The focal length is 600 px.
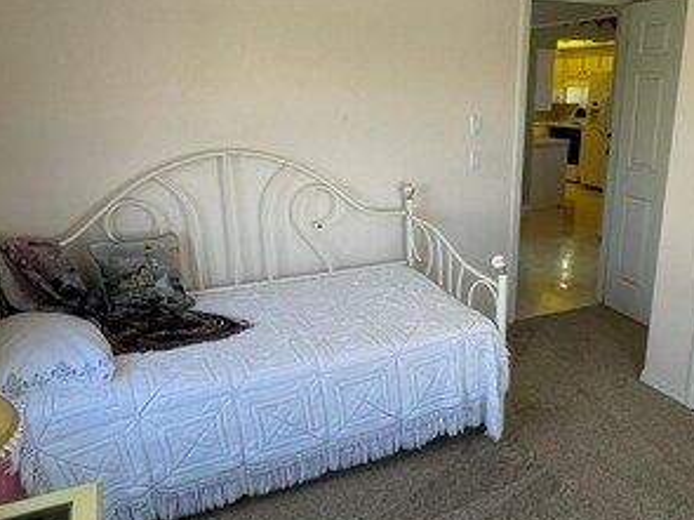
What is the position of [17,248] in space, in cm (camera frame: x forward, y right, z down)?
(255, -130, -5)

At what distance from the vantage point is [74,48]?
8.66 ft

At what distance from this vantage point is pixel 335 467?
2363 millimetres

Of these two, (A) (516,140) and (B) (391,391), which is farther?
(A) (516,140)

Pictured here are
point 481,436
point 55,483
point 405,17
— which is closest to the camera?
point 55,483

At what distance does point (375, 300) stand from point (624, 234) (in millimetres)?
2029

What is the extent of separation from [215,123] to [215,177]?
10.1 inches

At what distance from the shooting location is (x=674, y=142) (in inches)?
102

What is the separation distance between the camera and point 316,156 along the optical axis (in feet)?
10.1

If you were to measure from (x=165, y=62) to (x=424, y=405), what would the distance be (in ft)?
6.17

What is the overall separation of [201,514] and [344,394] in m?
0.67

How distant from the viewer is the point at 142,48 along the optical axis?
272cm

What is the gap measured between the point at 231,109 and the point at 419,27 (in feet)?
3.54

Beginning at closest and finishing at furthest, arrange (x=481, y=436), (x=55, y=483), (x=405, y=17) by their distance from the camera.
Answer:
(x=55, y=483)
(x=481, y=436)
(x=405, y=17)

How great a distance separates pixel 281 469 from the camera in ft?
7.51

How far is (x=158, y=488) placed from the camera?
6.97ft

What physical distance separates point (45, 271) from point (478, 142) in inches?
88.6

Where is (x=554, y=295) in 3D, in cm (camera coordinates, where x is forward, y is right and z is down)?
(427, 155, 26)

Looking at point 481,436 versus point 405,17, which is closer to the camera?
point 481,436

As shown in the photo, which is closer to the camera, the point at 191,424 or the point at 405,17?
the point at 191,424

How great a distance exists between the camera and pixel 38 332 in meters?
2.10

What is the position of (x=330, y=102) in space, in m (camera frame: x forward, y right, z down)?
(3.04, -0.06, -0.80)

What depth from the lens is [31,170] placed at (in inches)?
106
